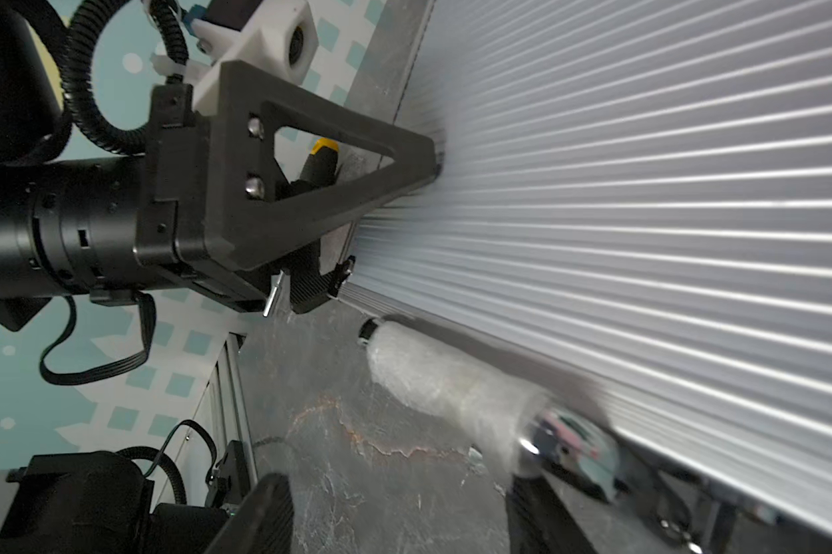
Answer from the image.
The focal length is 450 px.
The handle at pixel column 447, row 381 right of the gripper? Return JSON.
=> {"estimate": true}
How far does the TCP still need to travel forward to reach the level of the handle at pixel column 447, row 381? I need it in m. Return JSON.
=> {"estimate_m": 0.017}
